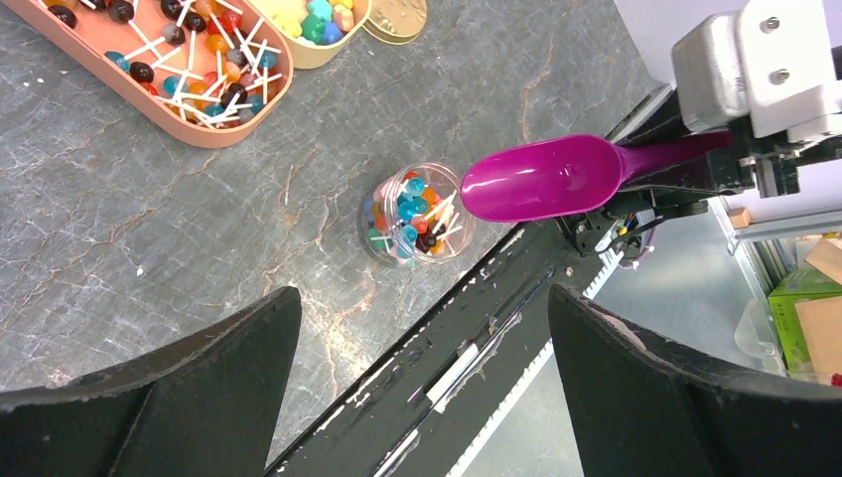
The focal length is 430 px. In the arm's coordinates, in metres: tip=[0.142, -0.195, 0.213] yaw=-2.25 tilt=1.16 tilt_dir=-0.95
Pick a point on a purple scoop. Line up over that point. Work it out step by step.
Purple scoop: pixel (553, 178)
Spot straight below the gripper: (280, 312)
Offset right in the picture ≈ 0.177 m
Offset up in the picture ≈ 0.102 m
Picture right, in the arm's axes = (cos(yaw), sin(yaw)) = (cos(-2.25), sin(-2.25)) = (-0.628, -0.778)
Picture up, in the arm's axes = (-sin(yaw), cos(yaw)) = (0.778, -0.628)
Move = offset right × picture right + offset up × picture up = 0.177 × (-0.628, -0.778) + 0.102 × (0.778, -0.628) = (-0.032, -0.202) m
New position = tip + move = (0.142, -0.195) + (-0.032, -0.202) = (0.110, -0.397) m
Distance to move = √((-0.032)² + (-0.202)²) = 0.205 m
Lined up before moving (within 0.02 m)? 0.205 ≥ 0.02, so no
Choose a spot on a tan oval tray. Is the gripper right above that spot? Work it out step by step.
Tan oval tray: pixel (97, 29)
Spot straight below the gripper: (280, 312)
Offset right in the picture ≈ -0.131 m
Offset up in the picture ≈ 0.181 m
Picture right, in the arm's axes = (cos(yaw), sin(yaw)) = (cos(-2.25), sin(-2.25)) = (-0.628, -0.778)
Picture up, in the arm's axes = (-sin(yaw), cos(yaw)) = (0.778, -0.628)
Move = offset right × picture right + offset up × picture up = -0.131 × (-0.628, -0.778) + 0.181 × (0.778, -0.628) = (0.223, -0.012) m
New position = tip + move = (0.142, -0.195) + (0.223, -0.012) = (0.365, -0.207) m
Distance to move = √(0.223² + (-0.012)²) = 0.223 m
Lined up (within 0.02 m)? 0.223 ≥ 0.02, so no
